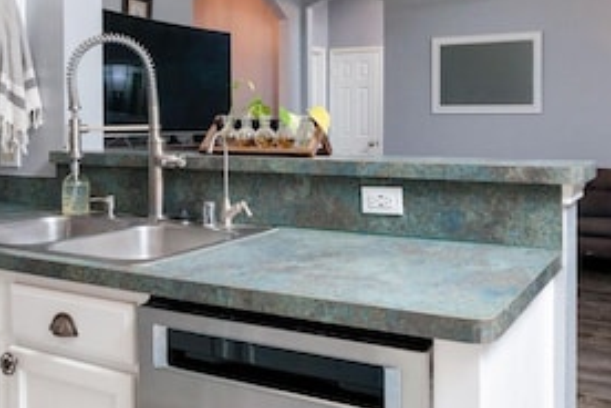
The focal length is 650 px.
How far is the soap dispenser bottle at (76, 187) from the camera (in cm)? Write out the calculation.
Opposite edges: (75, 164), (75, 216)
Physical size: about 16.3 cm
Size in pixels = 216 - 164 = 52 px
Depth = focal length * physical size / size in pixels = 650 * 16.3 / 52 = 203.8 cm
